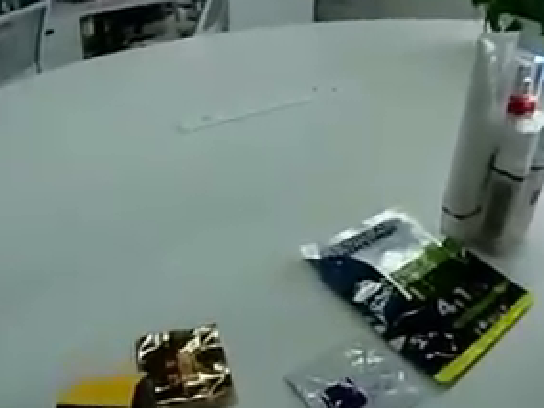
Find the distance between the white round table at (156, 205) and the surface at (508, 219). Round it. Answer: About 13 inches
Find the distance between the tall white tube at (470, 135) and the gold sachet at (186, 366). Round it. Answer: About 10 inches
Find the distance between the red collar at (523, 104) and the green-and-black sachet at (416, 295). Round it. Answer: About 7 inches
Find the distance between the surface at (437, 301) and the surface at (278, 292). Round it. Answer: About 5 inches
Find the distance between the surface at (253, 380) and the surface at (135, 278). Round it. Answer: About 5 inches
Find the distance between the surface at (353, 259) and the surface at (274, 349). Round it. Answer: About 4 inches
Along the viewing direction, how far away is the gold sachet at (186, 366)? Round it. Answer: About 10 inches
